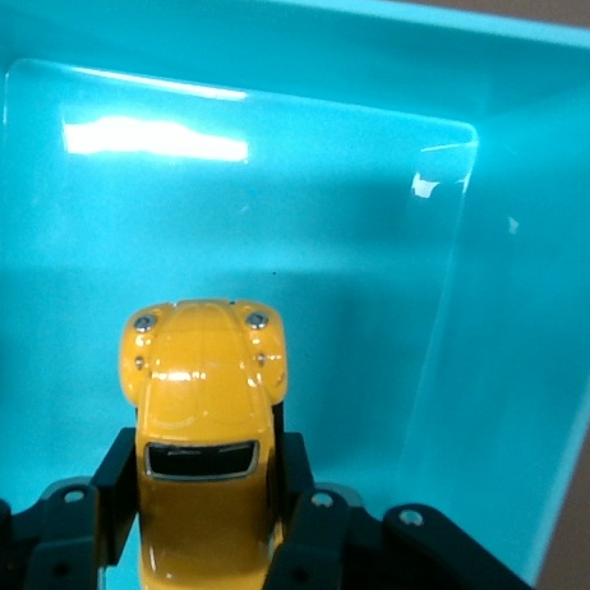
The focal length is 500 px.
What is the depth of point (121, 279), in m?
0.249
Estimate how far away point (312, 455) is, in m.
0.268
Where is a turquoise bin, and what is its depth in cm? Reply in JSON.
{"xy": [65, 155], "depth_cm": 23.5}
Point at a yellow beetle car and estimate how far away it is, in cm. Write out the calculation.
Location: (202, 367)
Opposite edges: (136, 445), (273, 445)
Span in the image = 273 - 136 = 137 px
Real span ≈ 3.5 cm
Depth = focal length * real span / span in the image = 500 * 3.5 / 137 = 12.8 cm
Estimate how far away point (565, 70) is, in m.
0.147
